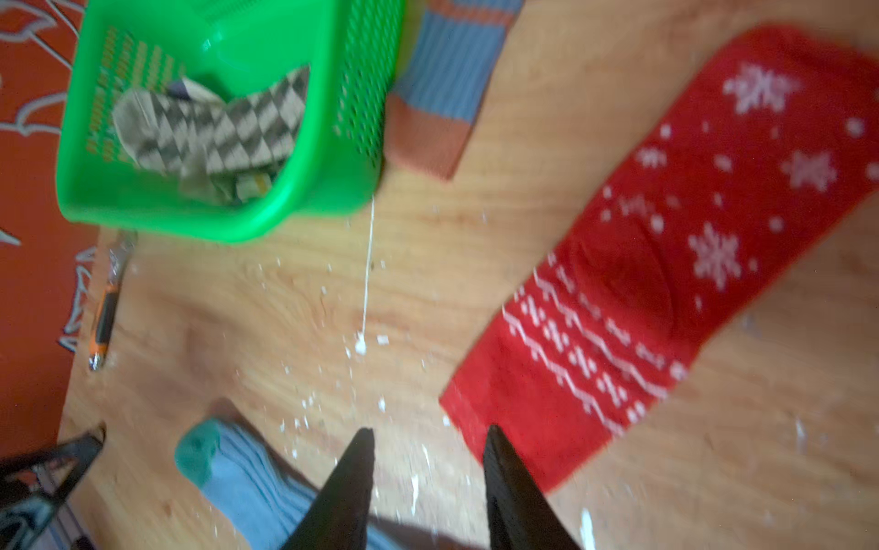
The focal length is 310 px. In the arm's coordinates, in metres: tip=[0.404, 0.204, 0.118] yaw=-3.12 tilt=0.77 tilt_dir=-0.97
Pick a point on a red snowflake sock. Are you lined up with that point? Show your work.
Red snowflake sock: at (665, 266)
Spot straight below the gripper: (507, 389)
Error right in the picture ~ 0.078 m
Error up in the picture ~ 0.060 m
Picture right, in the arm's axes = (cos(yaw), sin(yaw)) = (cos(-3.12), sin(-3.12)) = (-1.000, -0.022)
Picture up, in the arm's axes = (-sin(yaw), cos(yaw)) = (0.022, -1.000)
Move = error right * picture right + error up * picture up = 0.078 * (-1.000, -0.022) + 0.060 * (0.022, -1.000) = (-0.077, -0.062) m
Goal = tip + move = (0.404, 0.204) + (-0.077, -0.062) = (0.327, 0.142) m
Distance to move = sqrt((-0.077)**2 + (-0.062)**2) = 0.099 m
Lined up (within 0.02 m)? 0.099 >= 0.02, so no
